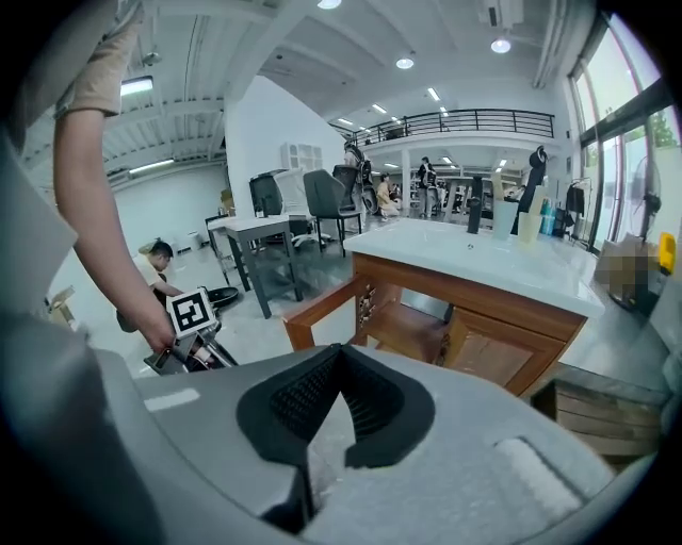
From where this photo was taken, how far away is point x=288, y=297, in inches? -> Approx. 60.5 in.
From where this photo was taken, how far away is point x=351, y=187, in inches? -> Approx. 82.9 in.
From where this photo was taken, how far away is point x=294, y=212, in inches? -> Approx. 69.3 in.
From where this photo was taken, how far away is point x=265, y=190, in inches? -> Approx. 80.4 in.
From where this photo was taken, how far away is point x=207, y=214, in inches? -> Approx. 166.3 in.
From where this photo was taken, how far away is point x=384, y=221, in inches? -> Approx. 136.5 in.
